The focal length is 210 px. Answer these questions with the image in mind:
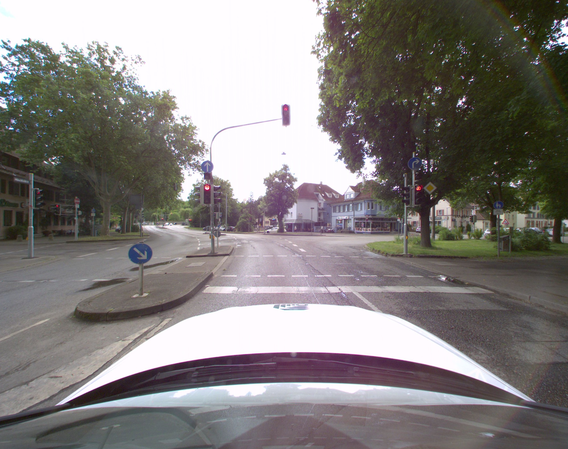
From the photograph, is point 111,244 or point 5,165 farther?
point 5,165

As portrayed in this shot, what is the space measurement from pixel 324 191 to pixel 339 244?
4764 centimetres

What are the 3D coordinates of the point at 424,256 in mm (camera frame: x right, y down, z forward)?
(6655, 1615, 10381)

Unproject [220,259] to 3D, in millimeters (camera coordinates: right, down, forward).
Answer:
(-2997, 1570, 9464)

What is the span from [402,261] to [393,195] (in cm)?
668

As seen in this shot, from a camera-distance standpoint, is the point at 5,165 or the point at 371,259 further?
the point at 5,165

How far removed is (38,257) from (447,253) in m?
20.7

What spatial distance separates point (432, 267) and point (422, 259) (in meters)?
1.94

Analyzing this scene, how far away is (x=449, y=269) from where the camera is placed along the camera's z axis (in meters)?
7.41

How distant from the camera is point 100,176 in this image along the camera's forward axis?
2747 cm

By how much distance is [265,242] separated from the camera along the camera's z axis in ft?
60.7

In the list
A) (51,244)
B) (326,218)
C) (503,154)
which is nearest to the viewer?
(503,154)

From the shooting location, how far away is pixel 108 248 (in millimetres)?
15453

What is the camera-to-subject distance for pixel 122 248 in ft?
48.4

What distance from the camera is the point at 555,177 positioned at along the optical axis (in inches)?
555

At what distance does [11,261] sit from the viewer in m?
9.62

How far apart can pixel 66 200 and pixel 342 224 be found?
164ft

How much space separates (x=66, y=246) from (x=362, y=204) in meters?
44.1

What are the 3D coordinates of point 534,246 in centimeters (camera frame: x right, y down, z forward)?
(1668, 153, 1436)

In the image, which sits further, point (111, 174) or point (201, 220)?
point (201, 220)

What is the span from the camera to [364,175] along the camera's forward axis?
16.5m

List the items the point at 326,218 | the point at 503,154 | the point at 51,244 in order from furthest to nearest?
the point at 326,218
the point at 51,244
the point at 503,154

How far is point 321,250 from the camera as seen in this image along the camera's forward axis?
1292cm
